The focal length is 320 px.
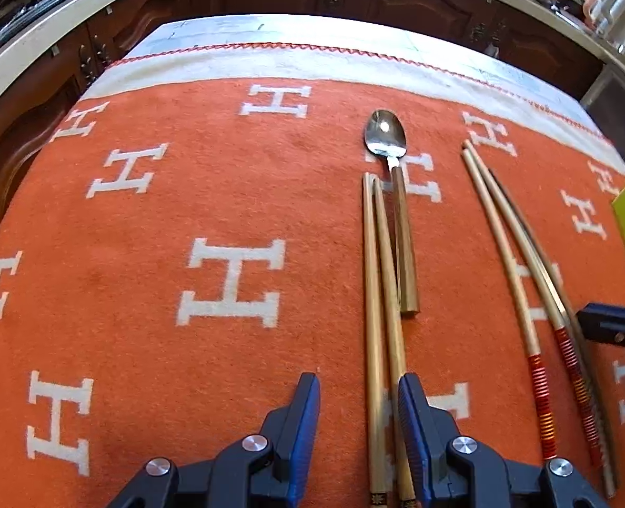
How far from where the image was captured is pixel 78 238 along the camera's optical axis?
0.495 ft

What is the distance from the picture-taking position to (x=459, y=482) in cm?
5.7

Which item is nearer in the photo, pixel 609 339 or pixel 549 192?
pixel 609 339

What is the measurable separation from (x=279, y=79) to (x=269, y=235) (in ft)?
0.514

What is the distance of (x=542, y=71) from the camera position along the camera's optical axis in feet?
2.104

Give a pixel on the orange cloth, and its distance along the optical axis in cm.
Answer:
[145, 272], 14.3 cm

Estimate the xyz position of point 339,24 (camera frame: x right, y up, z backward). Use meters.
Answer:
(0.023, 0.297, -0.339)

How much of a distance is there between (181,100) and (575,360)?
1.045 feet

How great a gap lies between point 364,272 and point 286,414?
0.268ft

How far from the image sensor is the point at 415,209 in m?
0.176

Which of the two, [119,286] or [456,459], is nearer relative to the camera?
[456,459]

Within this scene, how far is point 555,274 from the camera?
163 mm

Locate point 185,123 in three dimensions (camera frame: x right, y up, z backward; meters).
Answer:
(-0.090, 0.093, -0.202)

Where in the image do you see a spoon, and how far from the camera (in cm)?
[392, 177], 17.5 cm

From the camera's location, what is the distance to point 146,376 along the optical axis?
11.9 centimetres

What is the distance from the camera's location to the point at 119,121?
20.5 cm

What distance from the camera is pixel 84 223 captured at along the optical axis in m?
0.156

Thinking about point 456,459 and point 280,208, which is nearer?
point 456,459

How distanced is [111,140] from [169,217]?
0.102m
